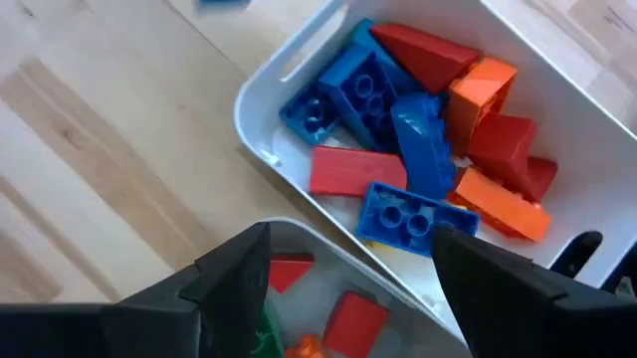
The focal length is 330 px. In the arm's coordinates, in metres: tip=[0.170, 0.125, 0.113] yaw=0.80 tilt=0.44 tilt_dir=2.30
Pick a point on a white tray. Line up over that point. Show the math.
White tray: at (584, 139)
Spot straight below the gripper: (333, 220)
Offset right in the picture ≈ 0.139 m
Offset up in the picture ≈ 0.048 m
Picture right, in the arm's axes = (cos(yaw), sin(yaw)) = (cos(0.80), sin(0.80)) = (0.697, 0.717)
Picture up, in the arm's axes = (-sin(yaw), cos(yaw)) = (-0.717, 0.697)
Move = offset right * picture right + offset up * picture up = 0.139 * (0.697, 0.717) + 0.048 * (-0.717, 0.697) = (0.062, 0.133) m
Goal = tip + move = (0.170, 0.125) + (0.062, 0.133) = (0.232, 0.258) m
Distance to move = sqrt(0.062^2 + 0.133^2) = 0.147 m
Lined up already (within 0.02 m)? 0.147 >= 0.02, so no
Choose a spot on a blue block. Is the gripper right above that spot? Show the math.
Blue block: at (399, 218)
Spot straight below the gripper: (333, 220)
Offset right in the picture ≈ 0.034 m
Offset up in the picture ≈ 0.004 m
Picture right, in the arm's axes = (cos(yaw), sin(yaw)) = (cos(0.80), sin(0.80)) = (0.697, 0.717)
Picture up, in the arm's axes = (-sin(yaw), cos(yaw)) = (-0.717, 0.697)
Move = offset right * picture right + offset up * picture up = 0.034 * (0.697, 0.717) + 0.004 * (-0.717, 0.697) = (0.021, 0.027) m
Goal = tip + move = (0.170, 0.125) + (0.021, 0.027) = (0.191, 0.152) m
Distance to move = sqrt(0.021^2 + 0.027^2) = 0.034 m
Lined up (within 0.02 m)? 0.034 >= 0.02, so no
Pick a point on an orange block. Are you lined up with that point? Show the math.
Orange block: at (516, 218)
Spot straight below the gripper: (333, 220)
Offset right in the picture ≈ 0.113 m
Offset up in the picture ≈ 0.003 m
Picture right, in the arm's axes = (cos(yaw), sin(yaw)) = (cos(0.80), sin(0.80)) = (0.697, 0.717)
Picture up, in the arm's axes = (-sin(yaw), cos(yaw)) = (-0.717, 0.697)
Move = offset right * picture right + offset up * picture up = 0.113 * (0.697, 0.717) + 0.003 * (-0.717, 0.697) = (0.077, 0.083) m
Goal = tip + move = (0.170, 0.125) + (0.077, 0.083) = (0.247, 0.208) m
Distance to move = sqrt(0.077^2 + 0.083^2) = 0.113 m
Lined up (within 0.02 m)? 0.113 >= 0.02, so no
